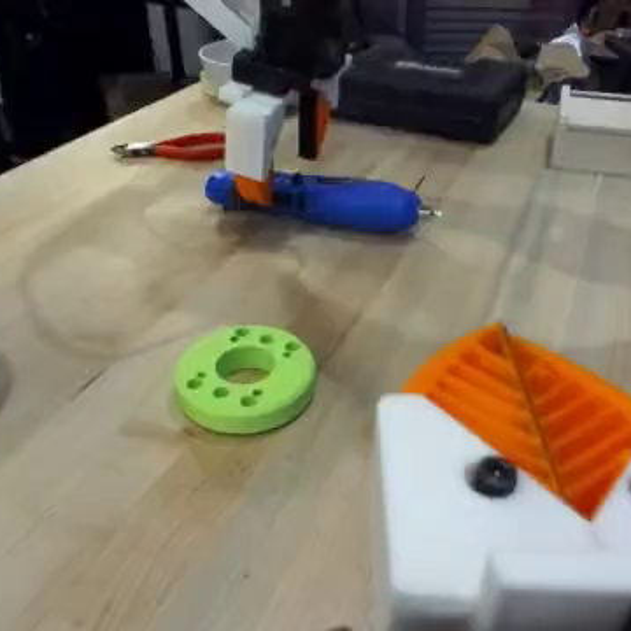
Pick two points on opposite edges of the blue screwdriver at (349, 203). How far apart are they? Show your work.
Real size ~ 22.5 cm
Edge pixels: (205, 185), (437, 214)
Size in the image = sqrt((437 - 205)**2 + (214 - 185)**2) = 234 px
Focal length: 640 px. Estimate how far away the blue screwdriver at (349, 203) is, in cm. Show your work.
Distance from the camera = focal length * real size / size in the image = 640 * 22.5 / 234 = 61.5 cm
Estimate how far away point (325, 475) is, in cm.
36.2
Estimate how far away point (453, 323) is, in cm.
48.2
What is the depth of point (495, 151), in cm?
76.4
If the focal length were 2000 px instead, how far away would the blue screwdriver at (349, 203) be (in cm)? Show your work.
Distance from the camera = focal length * real size / size in the image = 2000 * 22.5 / 234 = 192.3 cm
